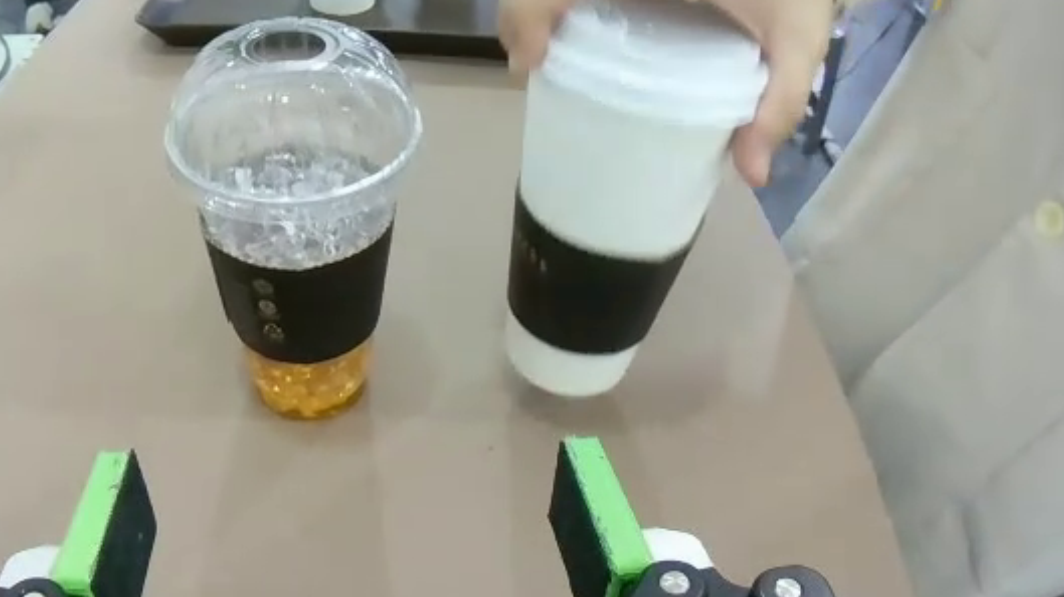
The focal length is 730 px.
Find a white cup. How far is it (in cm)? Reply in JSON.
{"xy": [642, 89], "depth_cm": 21.8}
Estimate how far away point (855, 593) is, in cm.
26.6
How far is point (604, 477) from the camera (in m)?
0.113
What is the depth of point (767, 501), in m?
0.305
